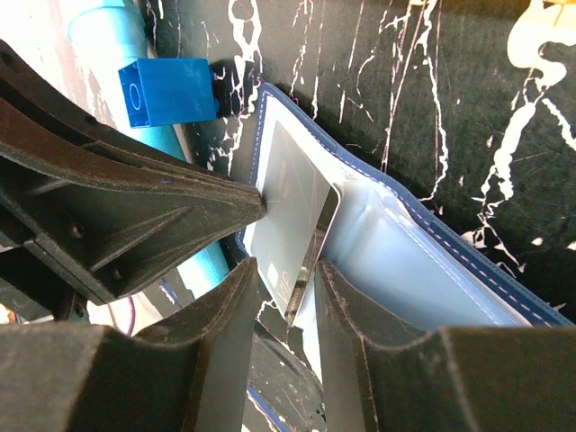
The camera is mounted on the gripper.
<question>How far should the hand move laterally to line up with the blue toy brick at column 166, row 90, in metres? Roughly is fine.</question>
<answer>left 0.06</answer>
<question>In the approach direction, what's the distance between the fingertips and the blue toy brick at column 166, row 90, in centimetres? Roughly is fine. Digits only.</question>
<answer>8</answer>
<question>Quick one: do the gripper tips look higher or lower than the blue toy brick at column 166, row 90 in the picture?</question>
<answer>lower</answer>
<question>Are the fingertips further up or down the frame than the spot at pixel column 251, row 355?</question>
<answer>up</answer>
